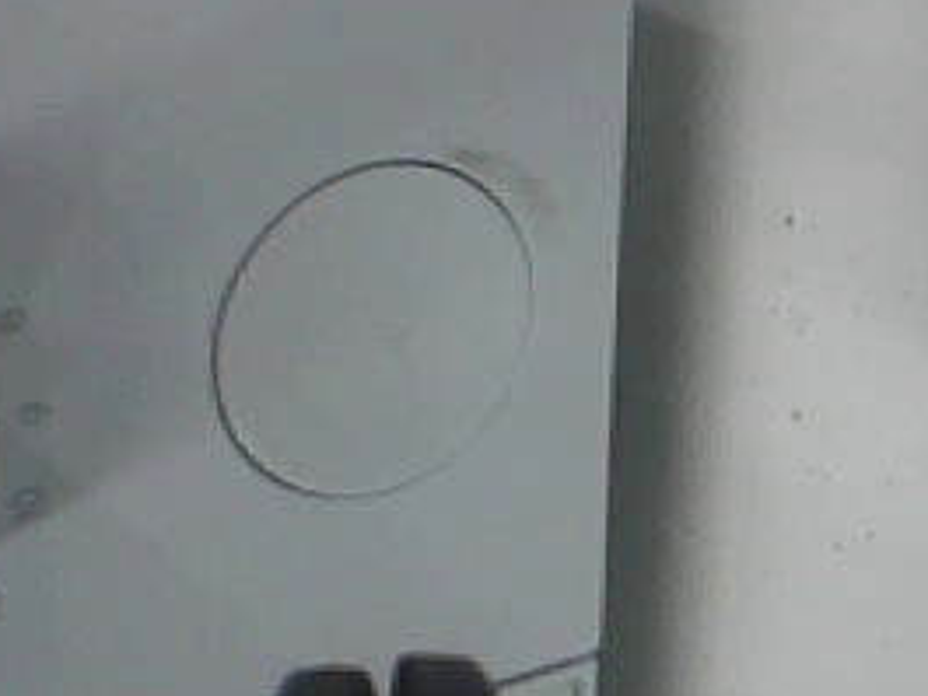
To grasp the round door button located at (376, 327), the gripper must open about 3.6 cm.
